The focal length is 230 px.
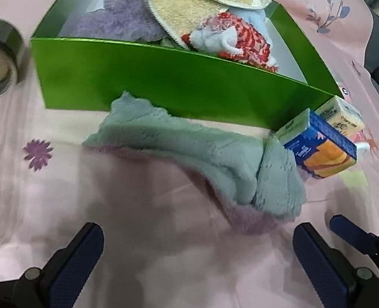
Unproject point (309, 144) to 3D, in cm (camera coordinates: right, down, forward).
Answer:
(9.8, -0.8, 17.0)

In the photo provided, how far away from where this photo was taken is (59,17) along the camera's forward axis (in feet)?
0.437

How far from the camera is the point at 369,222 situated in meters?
0.213

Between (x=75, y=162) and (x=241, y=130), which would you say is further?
(x=241, y=130)

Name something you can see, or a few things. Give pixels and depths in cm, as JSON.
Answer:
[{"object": "pink tablecloth", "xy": [163, 289], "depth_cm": 12.1}, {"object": "green box", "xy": [163, 84], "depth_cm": 15.0}, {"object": "grey-green towel", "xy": [200, 155], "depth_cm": 14.8}]

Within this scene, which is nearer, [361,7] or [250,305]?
[250,305]

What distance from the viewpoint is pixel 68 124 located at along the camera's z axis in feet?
0.507

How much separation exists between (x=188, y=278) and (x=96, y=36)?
0.607 ft

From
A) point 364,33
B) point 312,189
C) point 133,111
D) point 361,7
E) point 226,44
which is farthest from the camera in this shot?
point 364,33

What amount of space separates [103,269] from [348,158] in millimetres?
210

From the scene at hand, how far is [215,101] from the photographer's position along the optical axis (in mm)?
175

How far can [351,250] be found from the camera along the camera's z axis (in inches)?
7.20

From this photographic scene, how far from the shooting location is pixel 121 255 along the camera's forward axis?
12.5cm

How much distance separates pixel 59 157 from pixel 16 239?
0.211 ft

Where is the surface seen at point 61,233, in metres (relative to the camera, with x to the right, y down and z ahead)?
(-0.080, 0.048, 0.119)

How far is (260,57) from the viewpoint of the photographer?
0.147 meters

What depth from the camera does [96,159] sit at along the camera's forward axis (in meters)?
0.150

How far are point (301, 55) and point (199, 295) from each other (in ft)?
0.894
